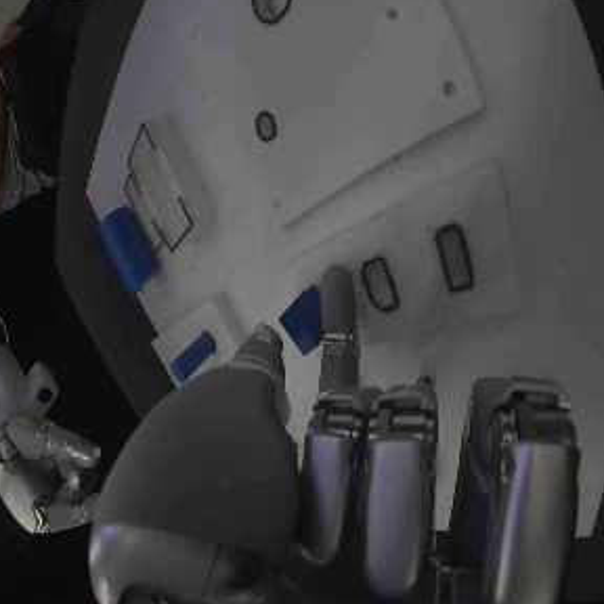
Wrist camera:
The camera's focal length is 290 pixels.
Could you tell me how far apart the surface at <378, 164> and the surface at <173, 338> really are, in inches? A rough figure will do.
9 inches.
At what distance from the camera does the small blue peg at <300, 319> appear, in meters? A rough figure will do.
0.14 meters.
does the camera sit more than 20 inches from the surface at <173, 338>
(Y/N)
N.
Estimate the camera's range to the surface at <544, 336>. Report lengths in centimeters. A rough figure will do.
11 centimeters.
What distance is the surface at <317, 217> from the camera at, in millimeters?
153 millimeters.
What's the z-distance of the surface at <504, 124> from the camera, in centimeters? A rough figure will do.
9 centimeters.
